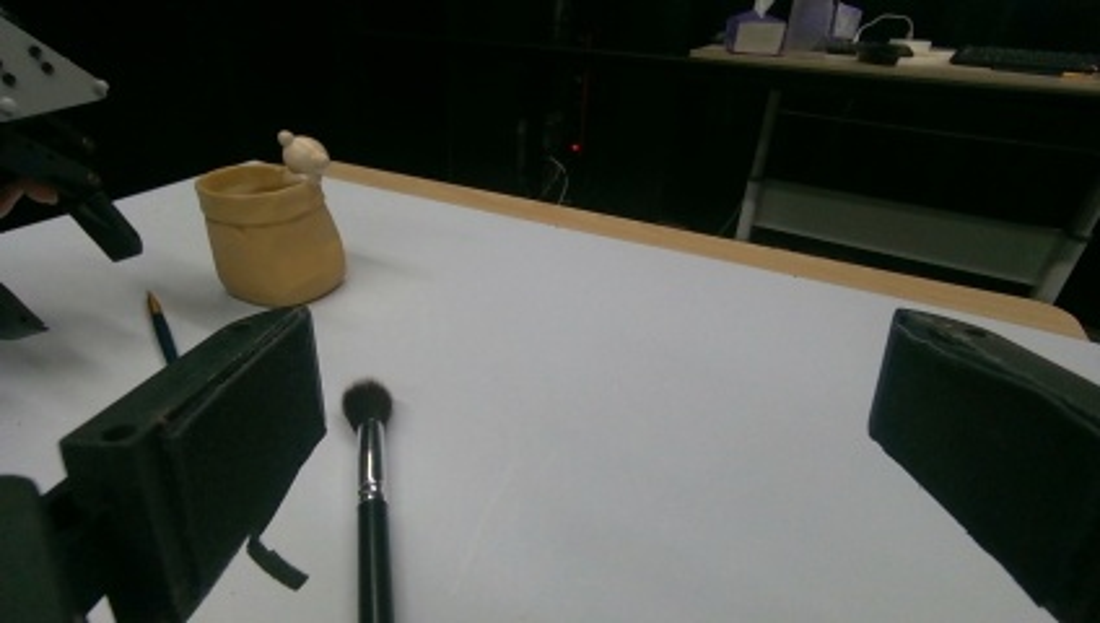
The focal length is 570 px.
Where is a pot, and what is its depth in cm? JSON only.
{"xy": [271, 234], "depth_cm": 34.8}
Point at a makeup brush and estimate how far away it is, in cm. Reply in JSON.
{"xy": [369, 478], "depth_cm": 23.2}
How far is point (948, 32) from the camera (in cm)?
147.1
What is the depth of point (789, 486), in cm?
24.7
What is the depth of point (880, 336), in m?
0.354
